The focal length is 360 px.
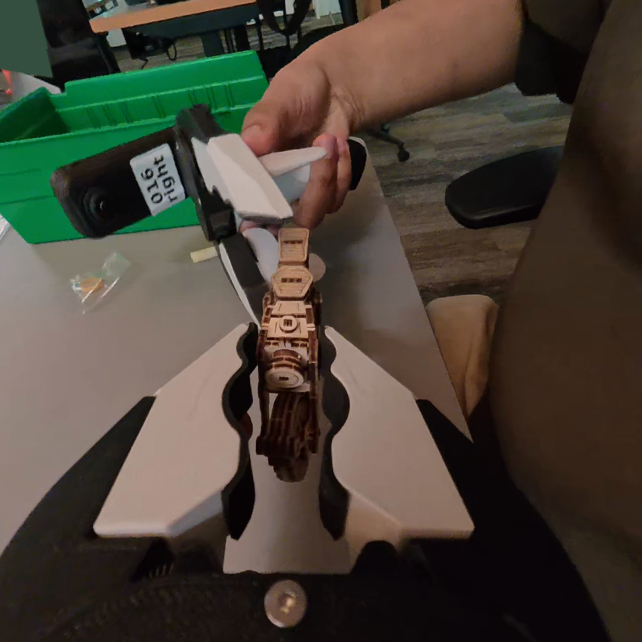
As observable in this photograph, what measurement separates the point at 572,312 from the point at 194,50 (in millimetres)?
3957

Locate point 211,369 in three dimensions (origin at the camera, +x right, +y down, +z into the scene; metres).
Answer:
(-0.032, 0.015, 0.101)

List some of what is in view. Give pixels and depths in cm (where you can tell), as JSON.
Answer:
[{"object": "wooden motorcycle model", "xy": [288, 349], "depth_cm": 12.9}, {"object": "pale stick", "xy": [203, 254], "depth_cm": 33.5}, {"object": "grey table", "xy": [52, 395], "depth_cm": 23.6}, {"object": "green plastic bin", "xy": [98, 128]}]

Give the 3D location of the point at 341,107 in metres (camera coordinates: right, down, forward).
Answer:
(0.013, -0.145, 0.271)

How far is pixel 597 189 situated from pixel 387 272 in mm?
139

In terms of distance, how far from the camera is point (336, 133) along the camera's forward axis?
26.0 cm

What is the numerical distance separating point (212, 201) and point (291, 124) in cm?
6.8

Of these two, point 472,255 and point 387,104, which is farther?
point 472,255

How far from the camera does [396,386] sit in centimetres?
9.9

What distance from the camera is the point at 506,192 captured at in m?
0.331

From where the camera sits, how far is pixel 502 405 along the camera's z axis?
8.55 inches

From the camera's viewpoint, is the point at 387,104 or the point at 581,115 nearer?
the point at 581,115

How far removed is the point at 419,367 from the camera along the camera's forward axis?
0.234m

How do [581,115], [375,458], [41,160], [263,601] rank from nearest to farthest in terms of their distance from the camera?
[263,601] < [375,458] < [581,115] < [41,160]

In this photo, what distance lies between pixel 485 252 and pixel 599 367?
1460mm

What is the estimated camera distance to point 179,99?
474 mm

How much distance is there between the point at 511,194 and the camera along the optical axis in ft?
1.074

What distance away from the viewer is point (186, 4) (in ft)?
4.003
